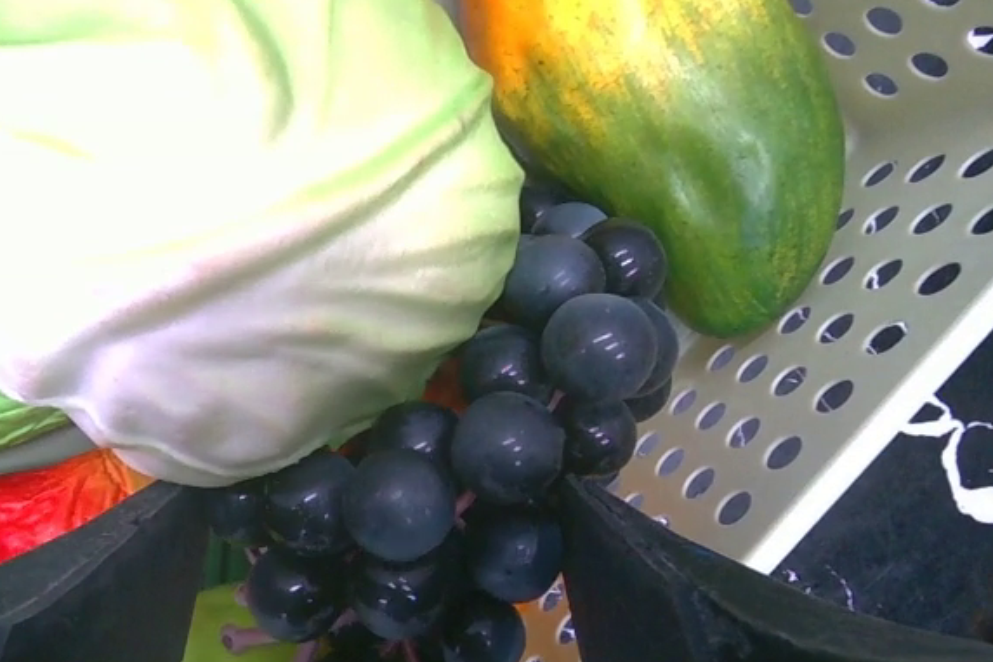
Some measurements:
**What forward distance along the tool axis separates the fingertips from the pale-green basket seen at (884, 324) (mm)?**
Approximately 26 mm.

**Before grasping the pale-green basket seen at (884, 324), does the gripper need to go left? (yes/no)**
No.

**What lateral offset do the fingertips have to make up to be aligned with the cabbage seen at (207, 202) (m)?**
0.019 m left.

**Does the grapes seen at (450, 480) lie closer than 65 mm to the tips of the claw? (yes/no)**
Yes.

